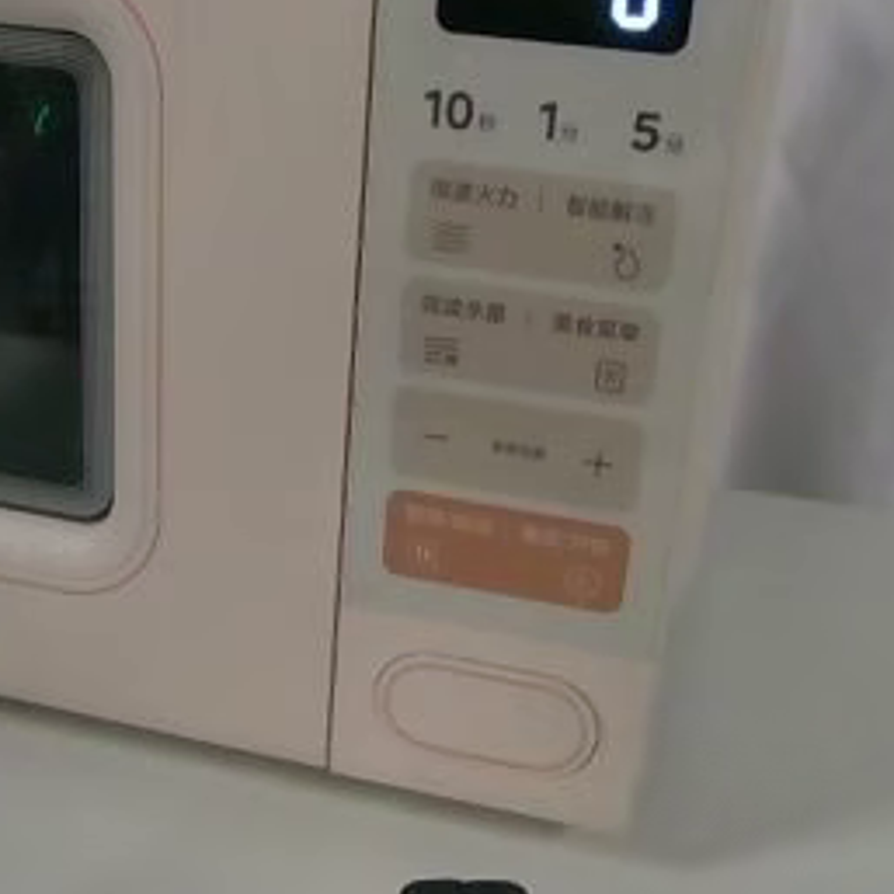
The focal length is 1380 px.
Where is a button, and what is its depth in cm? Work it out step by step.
Position in the image: (471, 711)
Edge pixels: (378, 695), (597, 732)
Apparent span = sqrt((597 - 378)**2 + (732 - 695)**2) = 222 px
Real span ~ 5.6 cm
Depth = focal length * real span / apparent span = 1380 * 5.6 / 222 = 34.8 cm
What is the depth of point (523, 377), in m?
0.311
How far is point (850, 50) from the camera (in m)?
0.603
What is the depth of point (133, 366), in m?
0.340
